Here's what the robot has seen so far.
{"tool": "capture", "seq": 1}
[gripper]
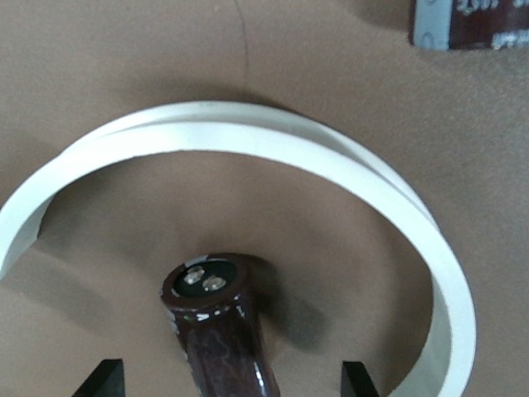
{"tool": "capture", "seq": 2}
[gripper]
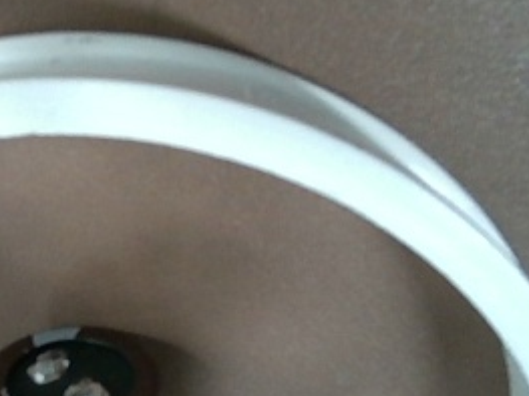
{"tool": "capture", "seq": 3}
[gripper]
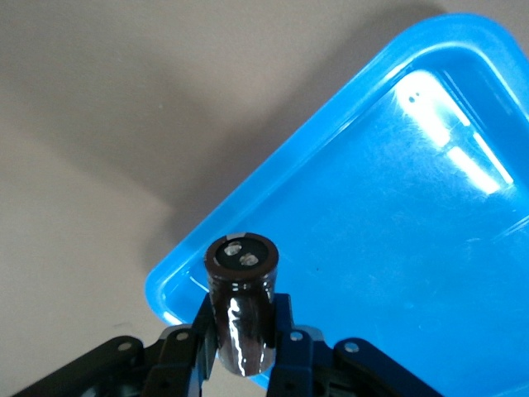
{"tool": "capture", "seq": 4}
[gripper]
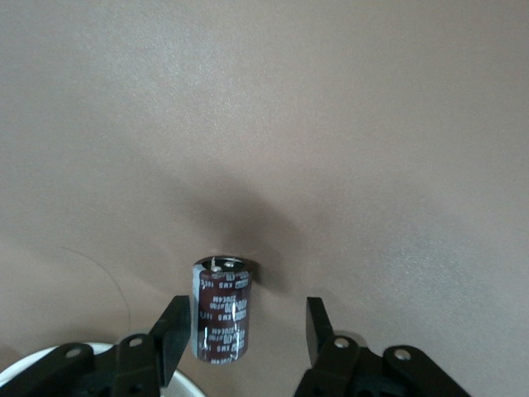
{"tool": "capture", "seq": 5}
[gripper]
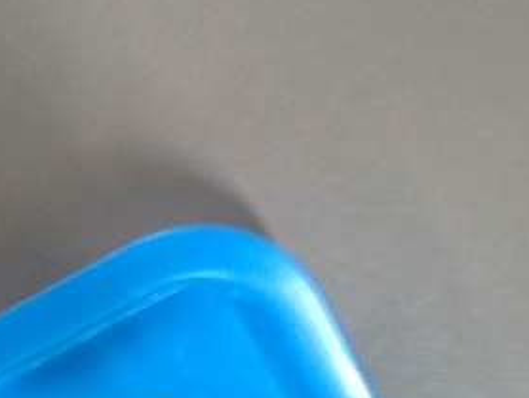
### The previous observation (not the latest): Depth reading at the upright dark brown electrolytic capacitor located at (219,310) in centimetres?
Roughly 15.0 cm

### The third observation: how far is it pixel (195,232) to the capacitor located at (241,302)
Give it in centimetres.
Roughly 8.3 cm

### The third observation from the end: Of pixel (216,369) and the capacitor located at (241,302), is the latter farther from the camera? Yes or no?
No

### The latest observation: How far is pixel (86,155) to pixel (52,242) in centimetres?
Roughly 2.8 cm

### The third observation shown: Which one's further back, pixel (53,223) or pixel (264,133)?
Pixel (53,223)

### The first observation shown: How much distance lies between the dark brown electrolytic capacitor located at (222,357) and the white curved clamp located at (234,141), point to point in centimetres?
Roughly 7.2 cm

